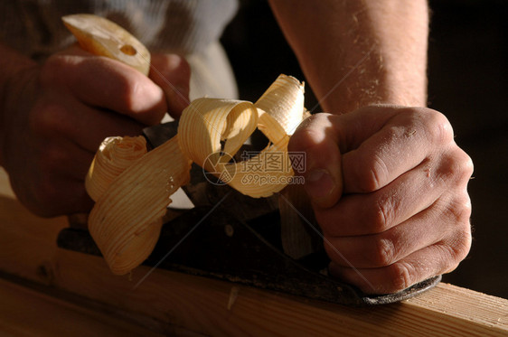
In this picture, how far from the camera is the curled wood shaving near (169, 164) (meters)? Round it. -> 0.40 m
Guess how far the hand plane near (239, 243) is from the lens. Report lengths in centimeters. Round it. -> 40 cm
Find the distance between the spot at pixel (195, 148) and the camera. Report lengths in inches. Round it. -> 15 in
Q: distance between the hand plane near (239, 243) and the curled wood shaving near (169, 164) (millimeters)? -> 59 mm
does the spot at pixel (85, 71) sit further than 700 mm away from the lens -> no
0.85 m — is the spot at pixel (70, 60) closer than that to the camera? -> yes
